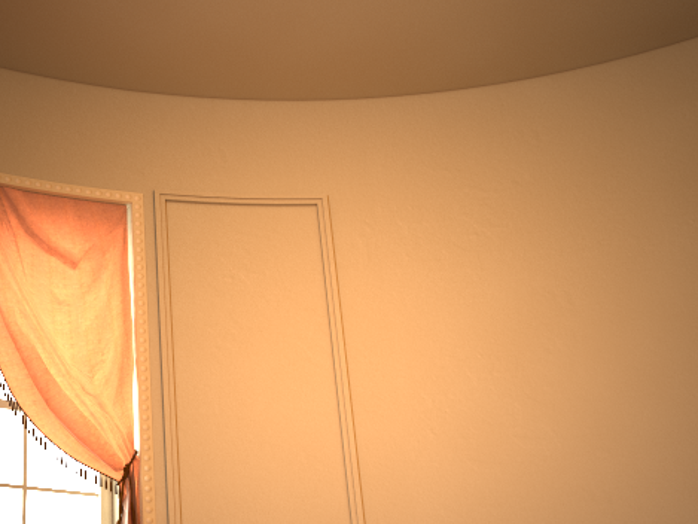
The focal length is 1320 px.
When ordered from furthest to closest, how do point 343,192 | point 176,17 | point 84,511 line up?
1. point 343,192
2. point 176,17
3. point 84,511

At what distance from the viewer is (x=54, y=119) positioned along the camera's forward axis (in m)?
5.20

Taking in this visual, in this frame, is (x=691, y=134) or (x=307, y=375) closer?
(x=307, y=375)

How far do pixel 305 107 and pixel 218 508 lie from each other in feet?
5.96

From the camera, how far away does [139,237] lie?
5.08 meters

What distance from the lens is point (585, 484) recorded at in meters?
4.76

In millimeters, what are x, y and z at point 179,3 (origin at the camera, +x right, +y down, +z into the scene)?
(-637, -965, 4997)

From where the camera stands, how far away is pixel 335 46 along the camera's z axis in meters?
5.31

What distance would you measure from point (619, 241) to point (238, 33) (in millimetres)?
1692

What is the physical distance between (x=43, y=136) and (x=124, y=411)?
1.18m

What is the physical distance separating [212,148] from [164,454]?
1365 millimetres

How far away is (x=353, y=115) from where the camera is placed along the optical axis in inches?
220

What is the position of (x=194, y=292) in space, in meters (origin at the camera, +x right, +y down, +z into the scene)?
(-0.59, 0.12, 5.03)

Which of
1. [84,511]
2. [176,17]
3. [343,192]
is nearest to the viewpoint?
[84,511]

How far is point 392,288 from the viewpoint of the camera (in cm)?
518

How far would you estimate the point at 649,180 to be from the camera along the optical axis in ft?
17.3

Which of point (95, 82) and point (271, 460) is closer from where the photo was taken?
point (271, 460)

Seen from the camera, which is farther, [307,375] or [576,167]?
[576,167]

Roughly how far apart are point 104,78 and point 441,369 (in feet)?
5.86

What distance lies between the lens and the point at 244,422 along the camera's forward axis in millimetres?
4808

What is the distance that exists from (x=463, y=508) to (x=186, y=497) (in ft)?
3.27

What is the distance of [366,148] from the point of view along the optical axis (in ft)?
18.1

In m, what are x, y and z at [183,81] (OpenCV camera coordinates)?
(-0.67, -0.73, 5.40)
